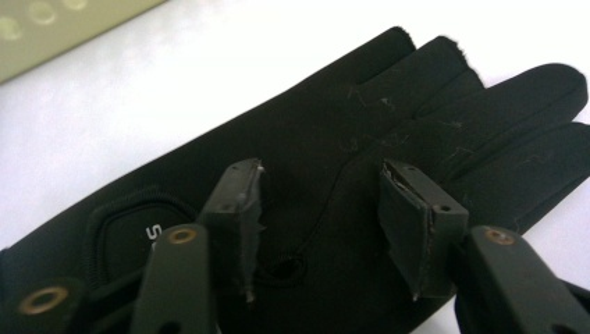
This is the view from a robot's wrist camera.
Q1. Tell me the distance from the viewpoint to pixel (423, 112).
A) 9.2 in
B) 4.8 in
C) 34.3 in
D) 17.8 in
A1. B

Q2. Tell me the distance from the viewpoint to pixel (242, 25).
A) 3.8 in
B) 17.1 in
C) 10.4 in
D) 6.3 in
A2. D

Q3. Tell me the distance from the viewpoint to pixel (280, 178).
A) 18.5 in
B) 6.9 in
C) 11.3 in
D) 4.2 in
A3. D

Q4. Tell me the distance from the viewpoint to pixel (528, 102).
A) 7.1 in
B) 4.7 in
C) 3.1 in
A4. B

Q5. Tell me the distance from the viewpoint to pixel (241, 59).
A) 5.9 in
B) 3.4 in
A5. A

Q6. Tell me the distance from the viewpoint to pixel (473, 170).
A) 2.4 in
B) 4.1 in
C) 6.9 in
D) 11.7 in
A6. B

